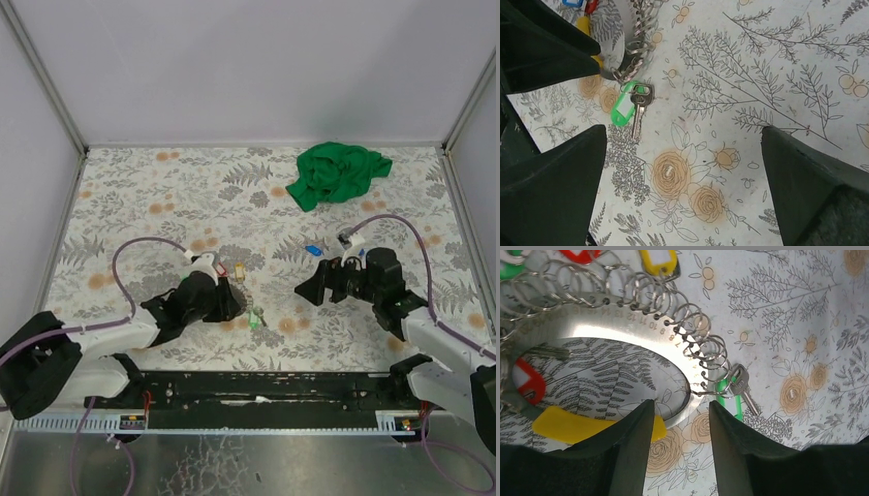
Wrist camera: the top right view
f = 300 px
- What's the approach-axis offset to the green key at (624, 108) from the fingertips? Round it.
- Approximately 10 centimeters.
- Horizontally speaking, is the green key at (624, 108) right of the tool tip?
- No.
